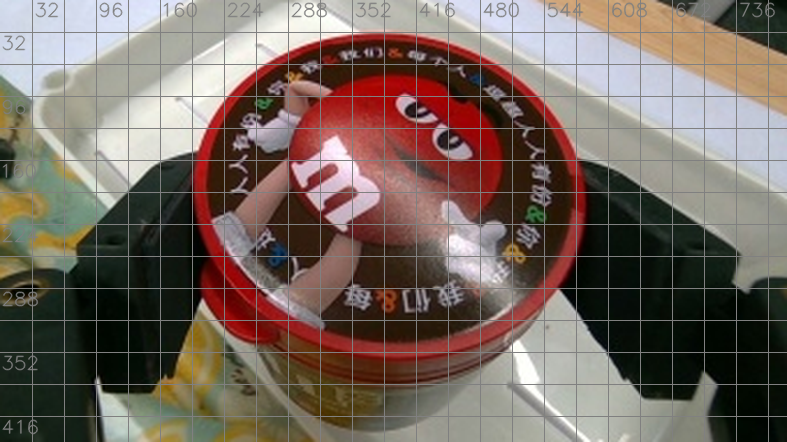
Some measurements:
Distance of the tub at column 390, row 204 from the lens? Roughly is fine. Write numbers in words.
Eighty-one millimetres
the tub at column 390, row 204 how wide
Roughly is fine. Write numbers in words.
Sixty-seven millimetres
